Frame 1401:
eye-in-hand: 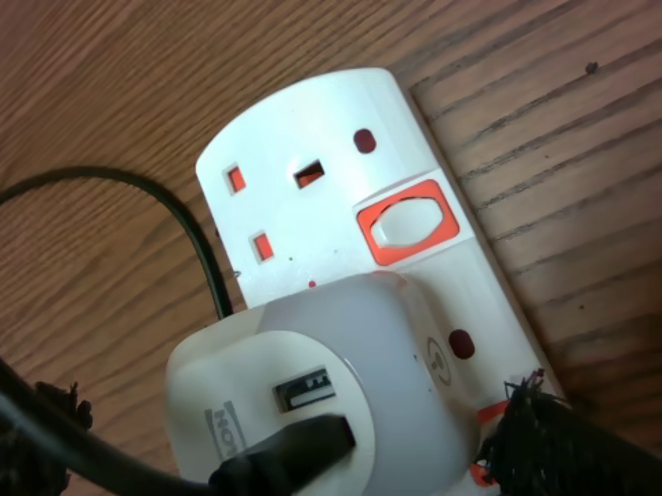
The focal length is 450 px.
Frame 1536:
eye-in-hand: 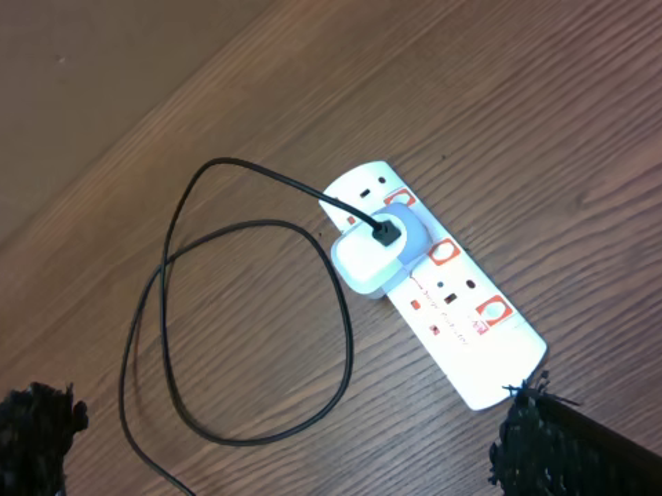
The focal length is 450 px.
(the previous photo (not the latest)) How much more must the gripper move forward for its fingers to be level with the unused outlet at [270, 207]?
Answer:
Something like 0.047 m.
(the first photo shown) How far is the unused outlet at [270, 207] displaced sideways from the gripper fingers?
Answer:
Roughly 0.006 m to the left.
